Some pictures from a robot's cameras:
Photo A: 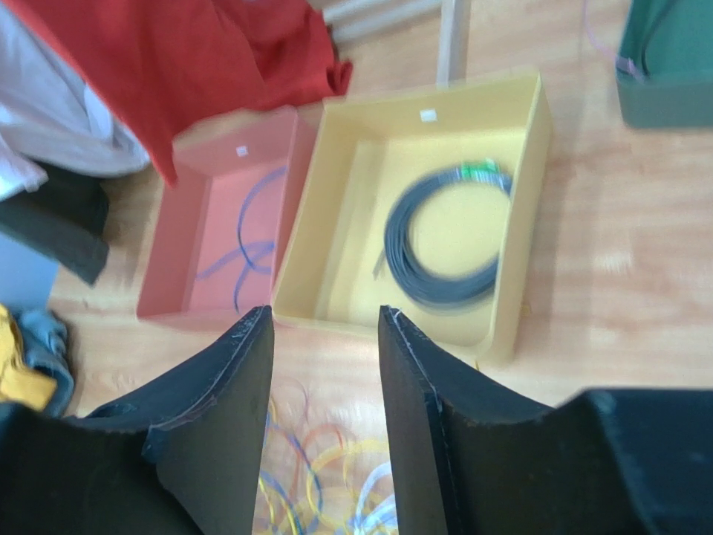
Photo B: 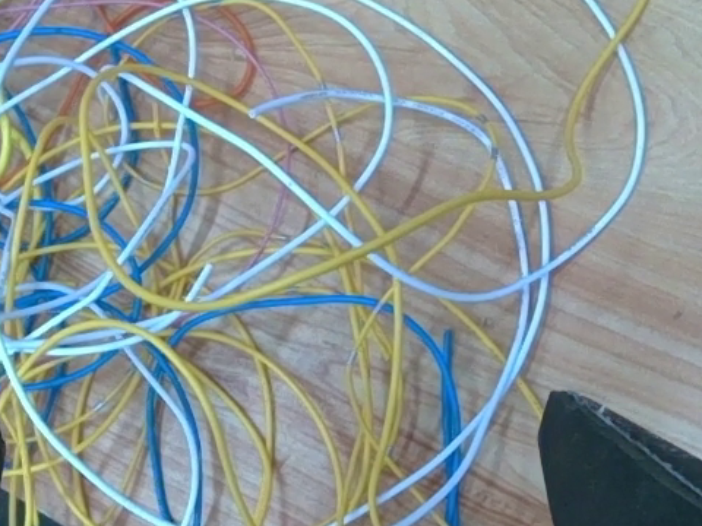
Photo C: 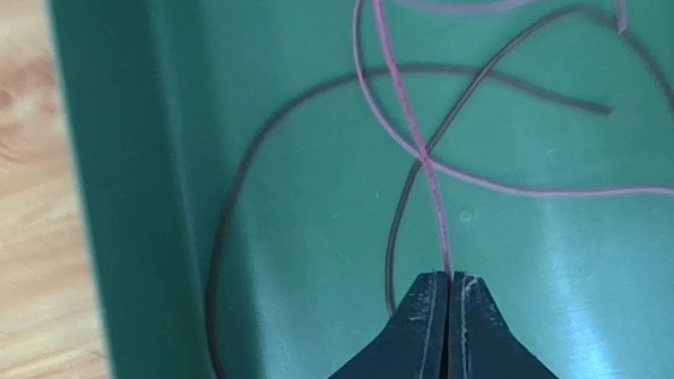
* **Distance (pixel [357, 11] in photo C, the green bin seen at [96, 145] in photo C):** 9 centimetres
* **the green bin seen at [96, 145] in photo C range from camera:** 19 centimetres
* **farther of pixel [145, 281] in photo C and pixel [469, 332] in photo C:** Pixel [145, 281] in photo C
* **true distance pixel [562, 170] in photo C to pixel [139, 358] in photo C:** 13 centimetres
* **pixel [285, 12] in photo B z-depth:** 28 centimetres
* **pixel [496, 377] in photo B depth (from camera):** 25 centimetres
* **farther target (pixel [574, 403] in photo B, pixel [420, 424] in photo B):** Pixel [420, 424] in photo B
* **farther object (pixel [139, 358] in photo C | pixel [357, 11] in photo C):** Pixel [357, 11] in photo C
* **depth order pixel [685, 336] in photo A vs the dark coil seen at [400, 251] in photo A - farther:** The dark coil seen at [400, 251] in photo A
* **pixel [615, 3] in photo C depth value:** 22 centimetres
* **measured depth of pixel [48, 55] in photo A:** 64 centimetres
